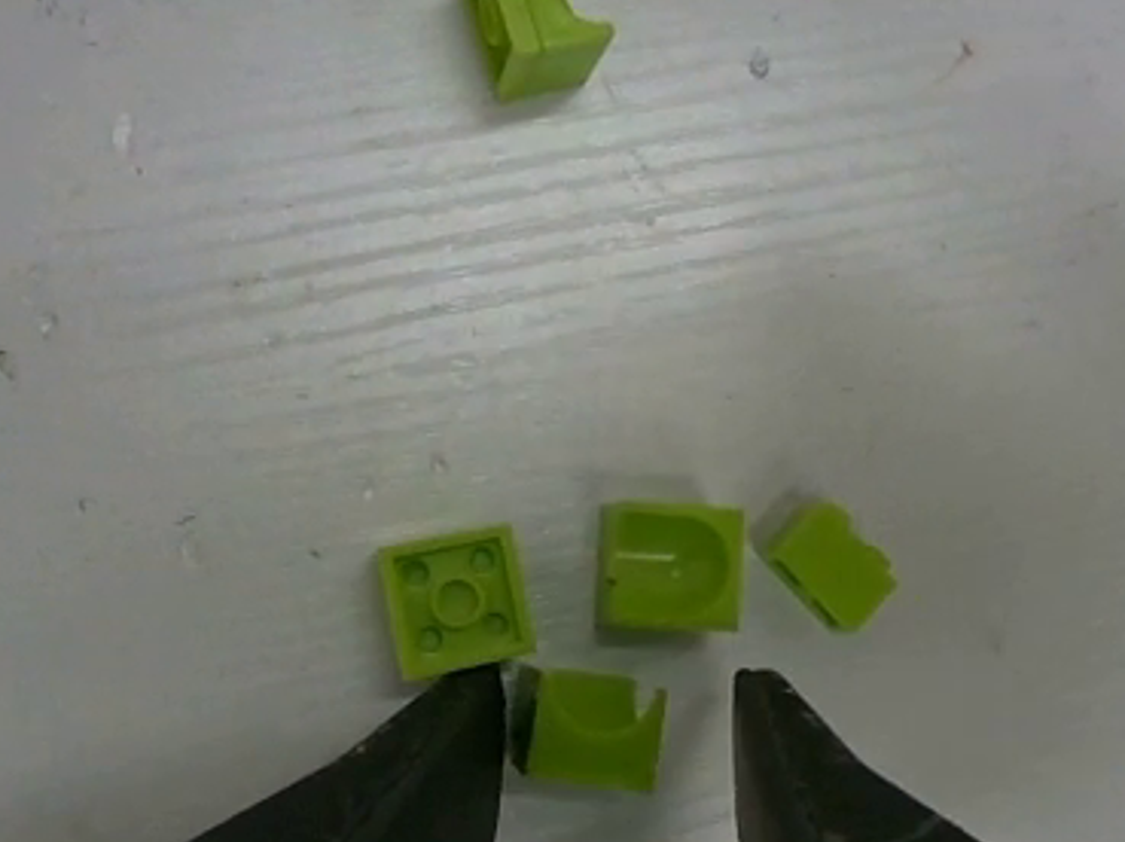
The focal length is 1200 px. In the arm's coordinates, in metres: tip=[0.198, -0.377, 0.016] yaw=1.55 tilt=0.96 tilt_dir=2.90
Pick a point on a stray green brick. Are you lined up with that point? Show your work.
Stray green brick: pixel (458, 599)
Where the gripper would land if lowered straight down: (622, 690)
Gap right in the picture ≈ -0.021 m
Gap up in the picture ≈ 0.012 m
Picture right, in the arm's axes = (cos(yaw), sin(yaw)) = (cos(1.55), sin(1.55)) = (0.021, 1.000)
Picture up, in the arm's axes = (-sin(yaw), cos(yaw)) = (-1.000, 0.021)
Move = gap right × picture right + gap up × picture up = -0.021 × (0.021, 1.000) + 0.012 × (-1.000, 0.021) = (-0.012, -0.021) m
New position = tip + move = (0.198, -0.377) + (-0.012, -0.021) = (0.186, -0.398) m
Distance to move = √((-0.012)² + (-0.021)²) = 0.024 m
Lined up (within 0.02 m)? 0.024 ≥ 0.02, so no
